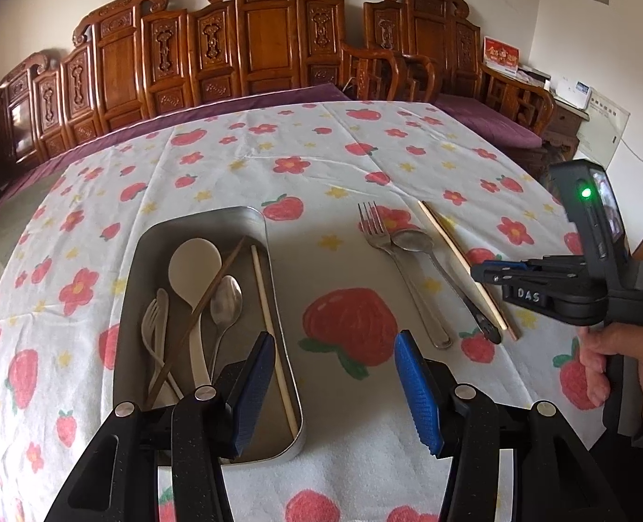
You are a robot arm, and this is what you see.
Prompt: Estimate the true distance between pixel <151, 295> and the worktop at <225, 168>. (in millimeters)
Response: Looks like 248 millimeters.

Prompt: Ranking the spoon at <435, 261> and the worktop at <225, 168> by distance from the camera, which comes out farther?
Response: The more distant is the worktop.

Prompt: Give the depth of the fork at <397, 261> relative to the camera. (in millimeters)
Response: It's about 279 millimeters away.

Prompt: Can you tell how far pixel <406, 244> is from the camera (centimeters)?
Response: The depth is 29.3 centimeters.

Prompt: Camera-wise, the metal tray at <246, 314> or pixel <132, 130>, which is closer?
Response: The metal tray at <246, 314>, by the look of it.

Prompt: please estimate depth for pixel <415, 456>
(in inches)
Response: Its depth is about 6.2 inches.

